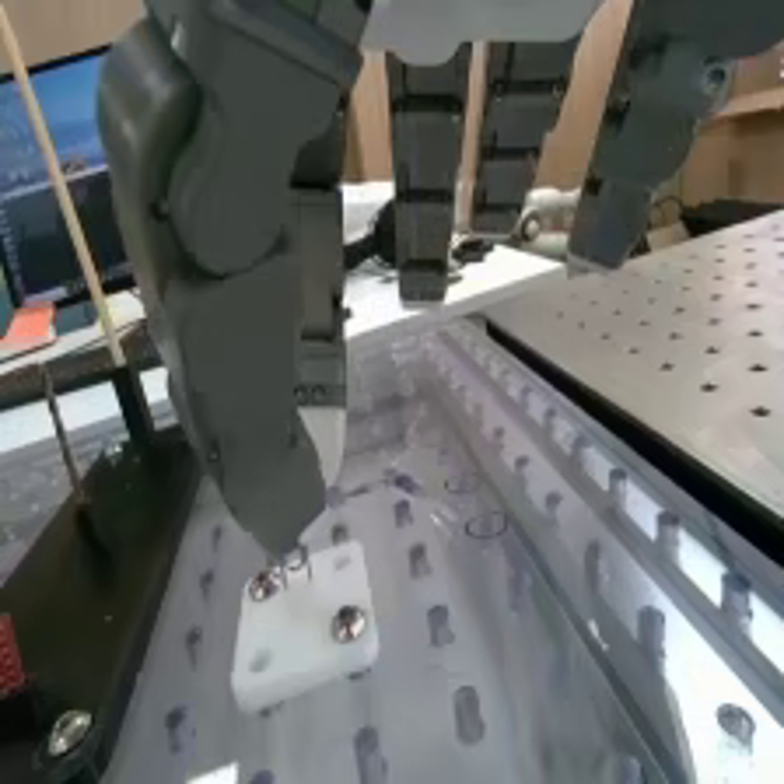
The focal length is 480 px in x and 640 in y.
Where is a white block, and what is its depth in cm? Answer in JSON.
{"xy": [306, 663], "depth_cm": 12.7}
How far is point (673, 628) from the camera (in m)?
0.122
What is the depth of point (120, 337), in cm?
96.3
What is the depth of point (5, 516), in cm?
26.6
